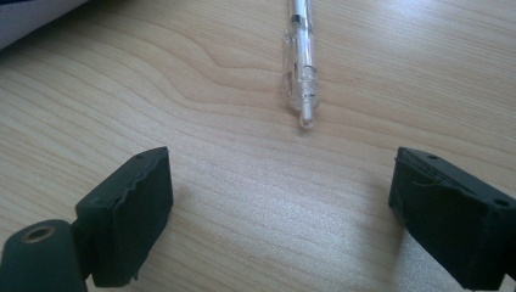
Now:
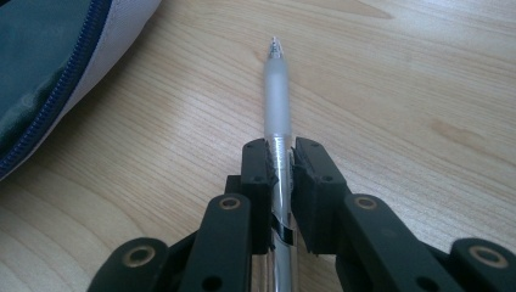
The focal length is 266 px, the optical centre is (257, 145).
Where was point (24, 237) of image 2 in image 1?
[98, 50]
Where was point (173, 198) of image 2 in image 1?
[219, 26]
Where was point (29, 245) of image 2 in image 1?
[103, 54]
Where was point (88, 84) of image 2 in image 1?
out of view
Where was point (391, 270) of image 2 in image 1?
on the gripper
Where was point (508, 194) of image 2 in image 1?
[456, 18]
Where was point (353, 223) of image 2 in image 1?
on the gripper
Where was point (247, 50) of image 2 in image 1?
out of view
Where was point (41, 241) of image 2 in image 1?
[113, 52]
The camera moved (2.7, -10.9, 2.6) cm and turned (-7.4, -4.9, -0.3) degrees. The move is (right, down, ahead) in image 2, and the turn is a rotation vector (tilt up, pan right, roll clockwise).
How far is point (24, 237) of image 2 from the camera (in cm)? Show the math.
Match in image 1: (98, 50)
Lens distortion: small
With the camera's turn undone = (98, 50) rotated by (7.4, 4.9, 0.3) degrees = (120, 14)
Shift in y = 14 - 237 = -223 px
Pixels from centre = 14 - 145 = -131 px
Depth = (focal length × move down - pixels from centre × move ahead) / shift = (266 × (-10.9) - (-131) × 2.6) / (-223) = (-2899.4 - (-340.6)) / (-223) = -2558.8 / (-223) = 11.5 cm
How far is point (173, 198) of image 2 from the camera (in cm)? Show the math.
Match in image 1: (219, 26)
Lens distortion: small
With the camera's turn undone = (219, 26) rotated by (7.4, 4.9, 0.3) degrees = (241, -17)
Shift in y = -17 - 198 = -215 px
Pixels from centre = -17 - 145 = -162 px
Depth = (focal length × move down - pixels from centre × move ahead) / shift = (266 × (-10.9) - (-162) × 2.6) / (-215) = (-2899.4 - (-421.2)) / (-215) = -2478.2 / (-215) = 11.5 cm
